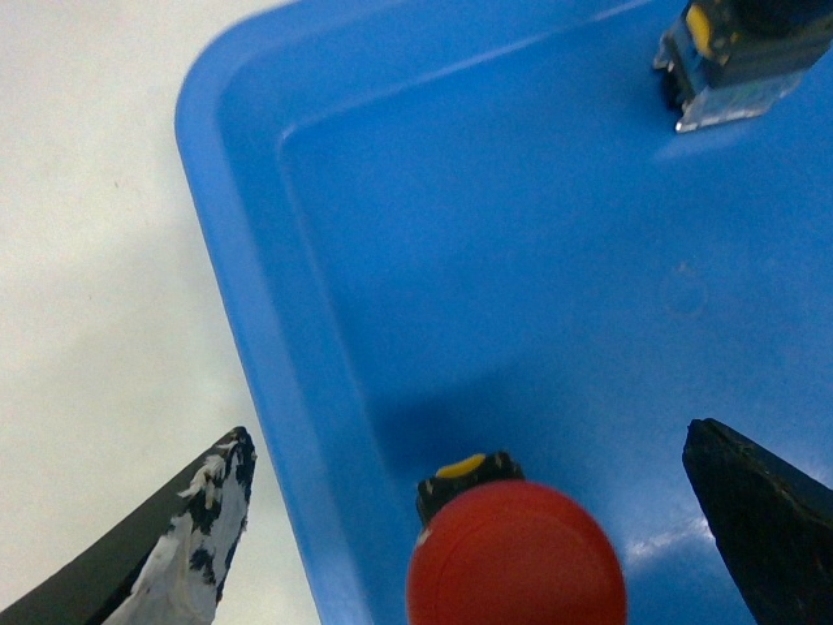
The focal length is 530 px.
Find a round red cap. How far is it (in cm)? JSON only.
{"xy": [516, 557], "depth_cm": 8.1}
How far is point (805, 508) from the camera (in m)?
0.074
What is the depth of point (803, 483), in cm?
7.9
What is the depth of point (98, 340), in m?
0.178
